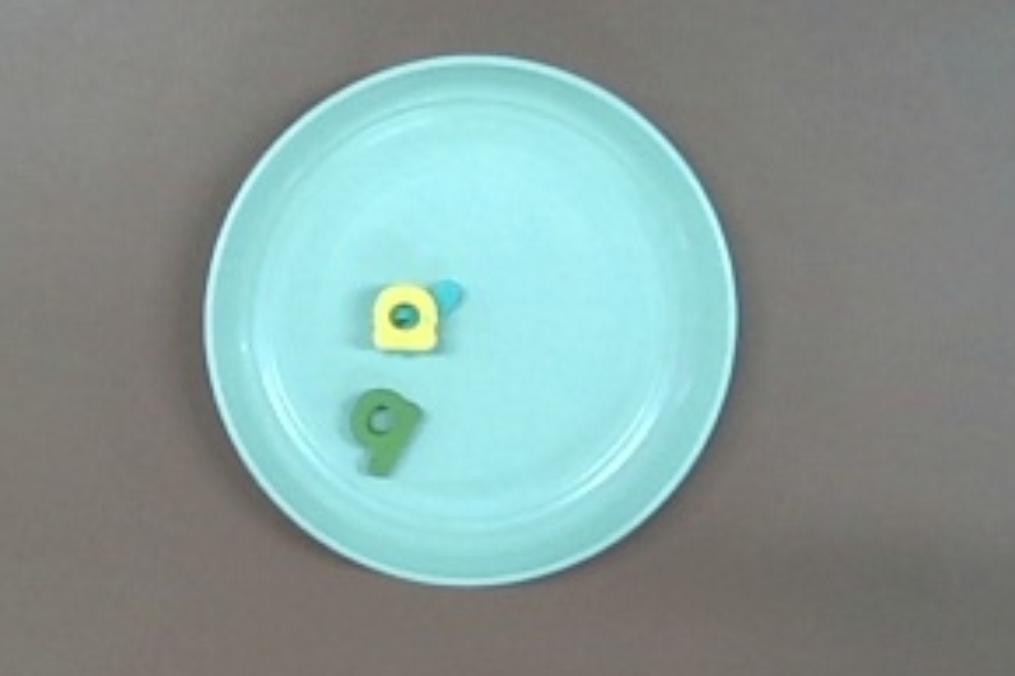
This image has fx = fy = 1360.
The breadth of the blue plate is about 8 in.
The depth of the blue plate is 20 in.
